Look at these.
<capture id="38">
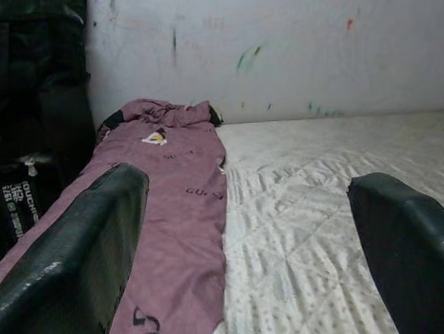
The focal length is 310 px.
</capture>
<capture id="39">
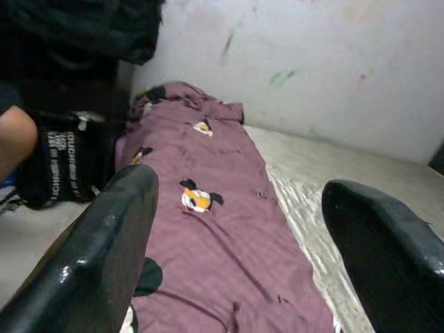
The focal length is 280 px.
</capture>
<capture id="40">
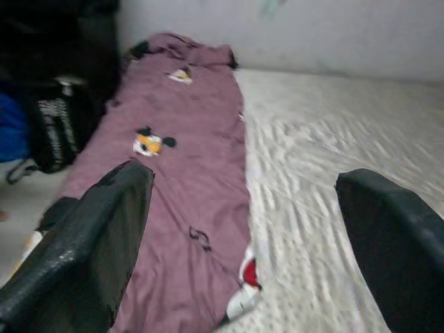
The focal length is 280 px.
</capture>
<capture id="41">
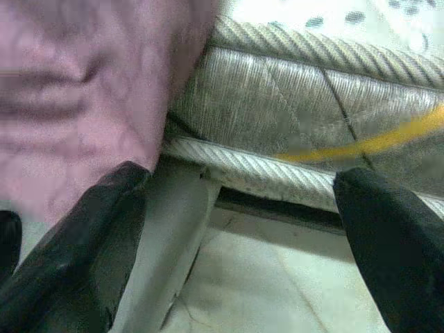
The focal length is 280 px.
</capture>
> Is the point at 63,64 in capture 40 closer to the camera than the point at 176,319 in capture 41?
no
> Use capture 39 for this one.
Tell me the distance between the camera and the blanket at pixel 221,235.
25.3 in
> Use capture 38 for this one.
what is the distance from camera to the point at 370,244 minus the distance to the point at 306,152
-35.0 in
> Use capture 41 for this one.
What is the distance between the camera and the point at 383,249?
2.9 in
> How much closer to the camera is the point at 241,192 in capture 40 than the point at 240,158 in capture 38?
13.9 in
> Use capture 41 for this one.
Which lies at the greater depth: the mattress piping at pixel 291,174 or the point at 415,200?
the mattress piping at pixel 291,174
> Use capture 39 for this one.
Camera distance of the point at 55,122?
39.0 in
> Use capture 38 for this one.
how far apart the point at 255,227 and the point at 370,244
21.2 in
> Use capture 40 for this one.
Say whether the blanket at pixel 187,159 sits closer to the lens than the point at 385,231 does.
no
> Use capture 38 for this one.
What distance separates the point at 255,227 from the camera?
24.4 in
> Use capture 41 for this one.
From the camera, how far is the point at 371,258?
3.1 in
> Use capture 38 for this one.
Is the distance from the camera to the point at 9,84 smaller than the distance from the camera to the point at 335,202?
no
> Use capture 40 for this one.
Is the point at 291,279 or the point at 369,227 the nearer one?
the point at 369,227
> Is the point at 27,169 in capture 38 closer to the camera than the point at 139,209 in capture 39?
no
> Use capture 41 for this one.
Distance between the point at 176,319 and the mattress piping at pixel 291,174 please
16.4 in
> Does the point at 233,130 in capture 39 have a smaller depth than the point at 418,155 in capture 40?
no
